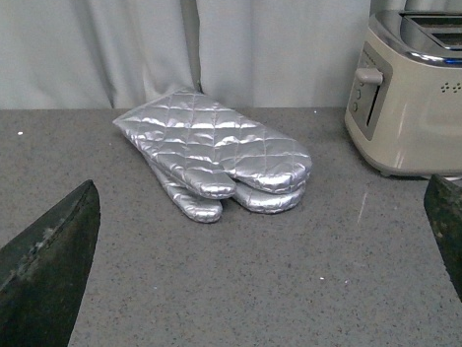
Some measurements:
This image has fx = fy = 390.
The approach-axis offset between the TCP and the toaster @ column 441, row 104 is 32.4 centimeters.
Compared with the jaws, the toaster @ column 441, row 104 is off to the right.
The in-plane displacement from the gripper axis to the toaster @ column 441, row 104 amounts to 25.1 centimeters right and 14.8 centimeters down.
